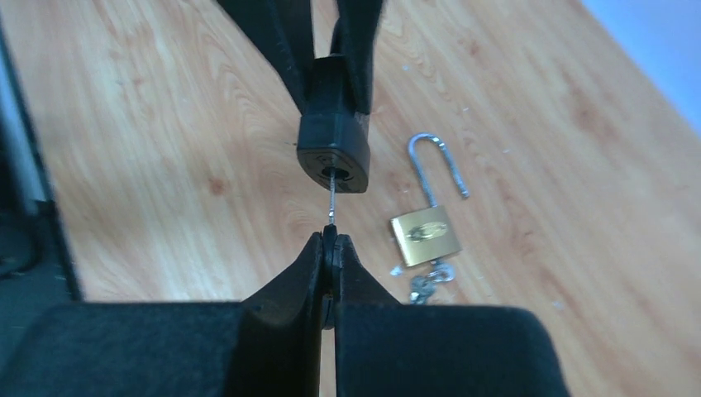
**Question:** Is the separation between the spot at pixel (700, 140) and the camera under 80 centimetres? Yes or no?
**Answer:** Yes.

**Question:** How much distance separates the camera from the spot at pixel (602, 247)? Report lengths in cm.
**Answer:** 36.9 centimetres.

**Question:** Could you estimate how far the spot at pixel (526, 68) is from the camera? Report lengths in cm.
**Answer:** 45.1 centimetres.

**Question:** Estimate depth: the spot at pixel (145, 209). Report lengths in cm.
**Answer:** 29.0 centimetres.

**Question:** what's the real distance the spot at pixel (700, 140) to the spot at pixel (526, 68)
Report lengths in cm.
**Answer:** 25.4 centimetres.

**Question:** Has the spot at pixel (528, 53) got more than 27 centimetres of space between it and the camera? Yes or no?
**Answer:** Yes.

